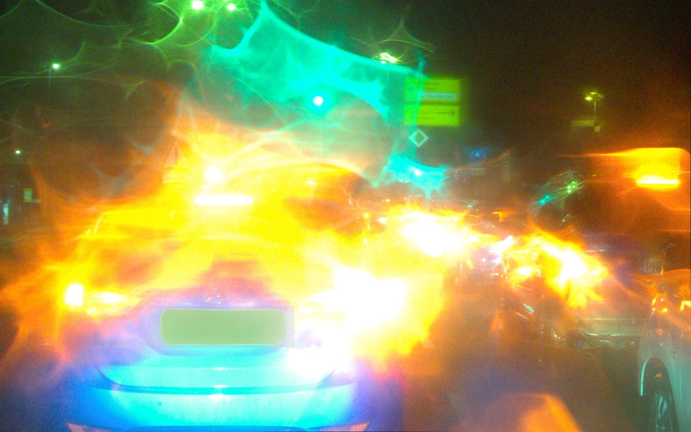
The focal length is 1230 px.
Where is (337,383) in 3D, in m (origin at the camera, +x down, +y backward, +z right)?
(0.77, -5.60, -0.03)

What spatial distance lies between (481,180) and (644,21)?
903cm

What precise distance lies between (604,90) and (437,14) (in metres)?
7.25

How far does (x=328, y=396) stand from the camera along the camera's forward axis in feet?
18.4

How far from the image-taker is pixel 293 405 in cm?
555

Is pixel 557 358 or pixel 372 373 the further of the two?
pixel 557 358

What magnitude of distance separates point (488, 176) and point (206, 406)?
40901 millimetres

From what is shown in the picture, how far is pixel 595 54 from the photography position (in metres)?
48.3

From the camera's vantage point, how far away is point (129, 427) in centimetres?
556

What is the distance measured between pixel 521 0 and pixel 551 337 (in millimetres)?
39842

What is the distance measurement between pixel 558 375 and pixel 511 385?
1.28ft

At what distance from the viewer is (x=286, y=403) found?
5.56 meters

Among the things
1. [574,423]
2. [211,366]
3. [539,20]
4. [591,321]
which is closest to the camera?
[211,366]

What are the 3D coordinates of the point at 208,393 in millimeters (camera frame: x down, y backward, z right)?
(823, -5616, -615)

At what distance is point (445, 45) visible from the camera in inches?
1952

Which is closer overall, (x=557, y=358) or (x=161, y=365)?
(x=161, y=365)

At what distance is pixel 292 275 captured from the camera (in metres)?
5.63

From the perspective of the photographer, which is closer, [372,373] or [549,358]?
[372,373]

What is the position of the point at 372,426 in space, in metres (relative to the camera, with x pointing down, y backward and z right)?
(0.97, -5.63, 0.13)

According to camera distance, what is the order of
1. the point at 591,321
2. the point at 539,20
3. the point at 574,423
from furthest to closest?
the point at 539,20 → the point at 591,321 → the point at 574,423

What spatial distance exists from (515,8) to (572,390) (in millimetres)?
40914

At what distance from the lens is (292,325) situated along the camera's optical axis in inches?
223

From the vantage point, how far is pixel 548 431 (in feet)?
26.5
